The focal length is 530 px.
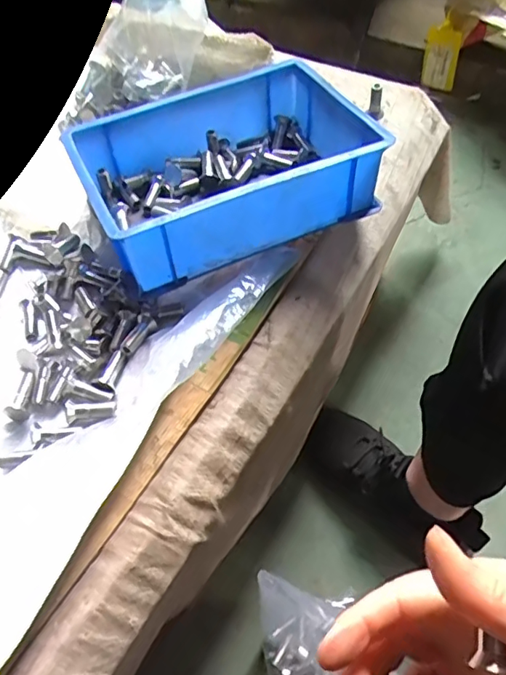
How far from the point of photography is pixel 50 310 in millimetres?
432

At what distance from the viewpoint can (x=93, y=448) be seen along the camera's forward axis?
14.65 inches

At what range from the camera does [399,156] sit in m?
0.541

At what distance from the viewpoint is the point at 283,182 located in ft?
1.312

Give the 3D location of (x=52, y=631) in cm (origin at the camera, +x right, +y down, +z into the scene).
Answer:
(-12.6, 18.5, 33.3)

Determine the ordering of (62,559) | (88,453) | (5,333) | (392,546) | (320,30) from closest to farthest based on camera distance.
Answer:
(62,559) < (88,453) < (5,333) < (392,546) < (320,30)

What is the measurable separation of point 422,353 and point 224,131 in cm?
44.7

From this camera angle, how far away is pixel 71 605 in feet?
1.119

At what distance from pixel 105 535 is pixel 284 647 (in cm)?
28.3

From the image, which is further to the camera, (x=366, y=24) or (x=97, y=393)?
(x=366, y=24)

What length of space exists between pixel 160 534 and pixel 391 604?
0.192m

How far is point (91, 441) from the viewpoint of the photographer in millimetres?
375

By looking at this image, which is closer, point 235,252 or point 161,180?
point 235,252

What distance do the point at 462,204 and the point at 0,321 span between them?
792 millimetres

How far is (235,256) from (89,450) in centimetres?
19.3

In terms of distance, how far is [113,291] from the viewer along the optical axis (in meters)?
0.441

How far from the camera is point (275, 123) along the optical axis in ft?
1.756

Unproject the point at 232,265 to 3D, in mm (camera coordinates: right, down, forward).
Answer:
(-18, -62, 457)

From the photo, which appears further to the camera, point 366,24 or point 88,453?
point 366,24

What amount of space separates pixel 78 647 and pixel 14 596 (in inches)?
2.05

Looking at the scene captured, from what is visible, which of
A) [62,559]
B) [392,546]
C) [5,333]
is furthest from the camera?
[392,546]

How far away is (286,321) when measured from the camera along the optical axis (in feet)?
1.475

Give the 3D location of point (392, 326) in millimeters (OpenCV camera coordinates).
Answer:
(209, -17, 791)
